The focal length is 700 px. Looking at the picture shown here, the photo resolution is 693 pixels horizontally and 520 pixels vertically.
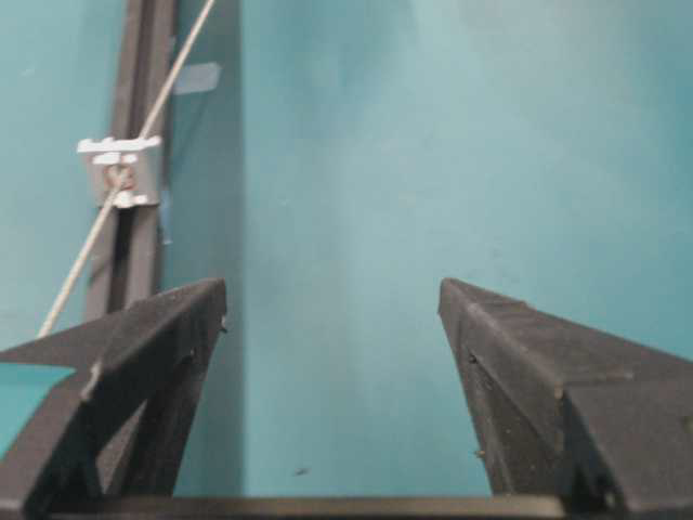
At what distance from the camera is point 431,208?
11.43 inches

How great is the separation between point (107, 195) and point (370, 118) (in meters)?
0.132

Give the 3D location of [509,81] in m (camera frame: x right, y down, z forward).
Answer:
(0.080, -0.090, 0.337)

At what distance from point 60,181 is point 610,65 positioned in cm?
26.4

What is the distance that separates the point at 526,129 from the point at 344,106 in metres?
0.083

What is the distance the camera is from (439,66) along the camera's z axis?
0.338 meters

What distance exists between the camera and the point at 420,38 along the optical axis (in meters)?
0.347

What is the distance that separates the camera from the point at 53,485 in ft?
0.231

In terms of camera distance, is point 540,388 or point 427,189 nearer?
point 540,388

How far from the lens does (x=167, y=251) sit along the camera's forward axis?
0.268 m

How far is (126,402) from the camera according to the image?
0.304 ft

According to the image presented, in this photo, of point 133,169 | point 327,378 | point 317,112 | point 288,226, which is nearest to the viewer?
point 133,169

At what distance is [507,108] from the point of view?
32.7cm

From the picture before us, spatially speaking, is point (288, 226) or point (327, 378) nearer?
point (327, 378)

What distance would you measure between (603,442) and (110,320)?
7.2cm

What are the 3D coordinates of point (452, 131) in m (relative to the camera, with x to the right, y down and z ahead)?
(0.049, -0.062, 0.315)

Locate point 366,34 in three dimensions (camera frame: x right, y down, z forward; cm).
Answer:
(1.2, -11.6, 34.5)

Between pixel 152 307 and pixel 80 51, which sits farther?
pixel 80 51

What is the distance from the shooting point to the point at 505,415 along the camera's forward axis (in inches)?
4.71

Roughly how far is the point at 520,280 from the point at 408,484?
0.308 feet

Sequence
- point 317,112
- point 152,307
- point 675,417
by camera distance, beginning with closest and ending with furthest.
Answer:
point 675,417, point 152,307, point 317,112

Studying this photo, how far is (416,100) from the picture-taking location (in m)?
0.324

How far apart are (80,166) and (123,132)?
4.3 cm
